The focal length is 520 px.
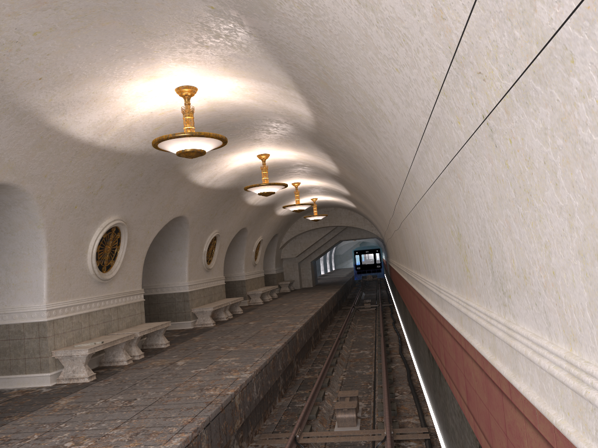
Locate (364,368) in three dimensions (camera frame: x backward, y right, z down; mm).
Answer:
(-12288, 1559, 3429)

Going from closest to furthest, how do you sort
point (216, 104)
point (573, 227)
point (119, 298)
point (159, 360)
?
point (573, 227) → point (216, 104) → point (159, 360) → point (119, 298)

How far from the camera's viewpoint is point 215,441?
18.4 feet

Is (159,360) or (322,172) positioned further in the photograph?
(322,172)

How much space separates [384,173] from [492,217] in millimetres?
4364

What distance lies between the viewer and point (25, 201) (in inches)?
285

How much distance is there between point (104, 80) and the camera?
6.21 metres

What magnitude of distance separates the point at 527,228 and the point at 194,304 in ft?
43.2

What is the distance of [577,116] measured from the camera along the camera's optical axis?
1.09 meters

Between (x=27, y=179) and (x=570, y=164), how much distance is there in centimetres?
709

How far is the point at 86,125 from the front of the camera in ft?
22.9

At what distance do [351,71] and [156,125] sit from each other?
5.05m

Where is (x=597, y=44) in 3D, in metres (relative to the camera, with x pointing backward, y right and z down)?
(-0.93, 0.53, -0.32)

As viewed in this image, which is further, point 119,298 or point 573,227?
point 119,298

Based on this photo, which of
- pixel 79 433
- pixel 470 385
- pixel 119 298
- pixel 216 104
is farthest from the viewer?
pixel 119 298

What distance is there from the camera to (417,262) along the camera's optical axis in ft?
22.2

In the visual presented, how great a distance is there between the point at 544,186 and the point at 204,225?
13295mm

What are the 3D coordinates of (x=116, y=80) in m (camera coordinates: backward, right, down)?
(-6.31, -2.22, -1.75)

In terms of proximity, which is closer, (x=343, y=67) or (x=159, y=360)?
(x=343, y=67)

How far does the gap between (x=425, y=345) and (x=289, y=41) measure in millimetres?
5797

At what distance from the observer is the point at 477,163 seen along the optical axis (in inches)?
81.6

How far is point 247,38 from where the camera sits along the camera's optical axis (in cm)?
497

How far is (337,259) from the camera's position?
63.5 metres
